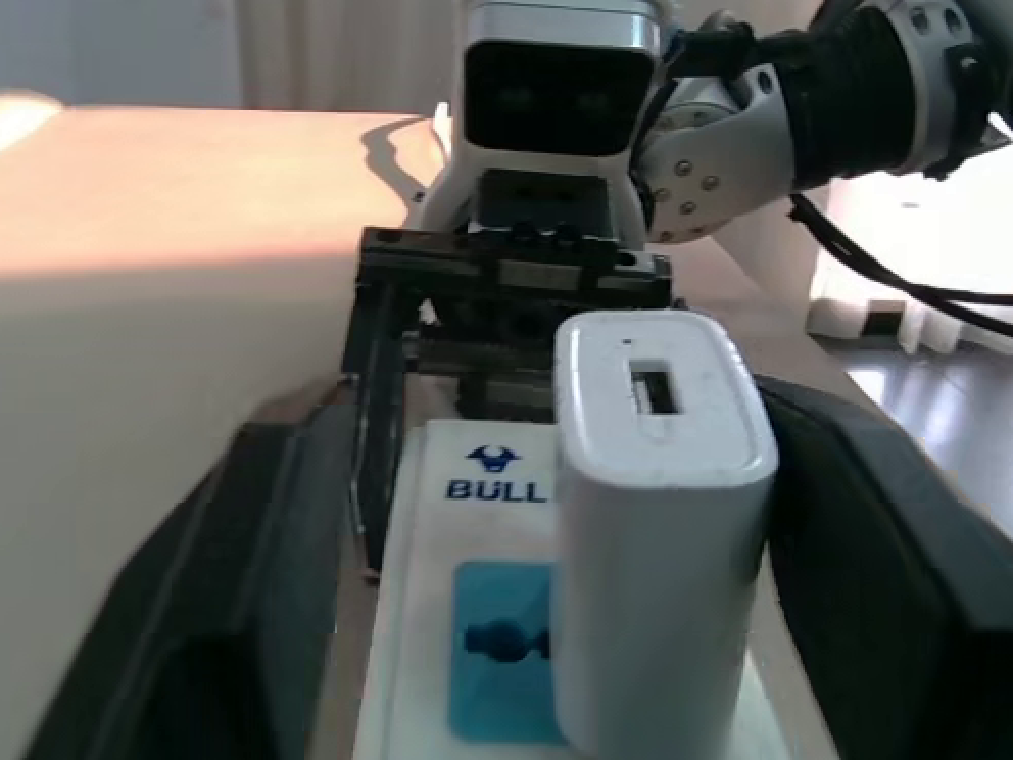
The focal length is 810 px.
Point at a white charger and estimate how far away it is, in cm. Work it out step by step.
Location: (664, 430)
Edge pixels: (559, 537), (765, 539)
Size in the image = √((765 - 559)² + (539 - 537)²) = 206 px
Actual size ≈ 2.1 cm
Distance from the camera = focal length · actual size / size in the image = 810 · 2.1 / 206 = 8.3 cm
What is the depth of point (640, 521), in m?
0.080
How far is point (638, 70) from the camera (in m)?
0.168
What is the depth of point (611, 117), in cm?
18.1
